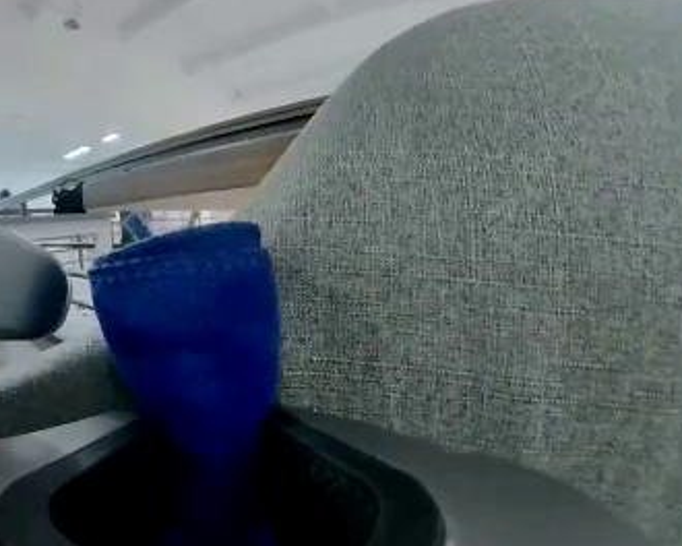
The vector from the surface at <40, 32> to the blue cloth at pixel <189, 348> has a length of five hundred one centimetres.
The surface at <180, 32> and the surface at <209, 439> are five hundred thirty centimetres apart.
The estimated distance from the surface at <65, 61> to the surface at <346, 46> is four hundred forty centimetres.
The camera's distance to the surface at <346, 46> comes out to four hundred sixty-three centimetres.
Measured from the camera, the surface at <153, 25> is three hundred seven centimetres away.
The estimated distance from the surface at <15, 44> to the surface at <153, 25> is one hundred ninety-five centimetres.
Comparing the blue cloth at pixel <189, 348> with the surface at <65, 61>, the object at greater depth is the surface at <65, 61>.
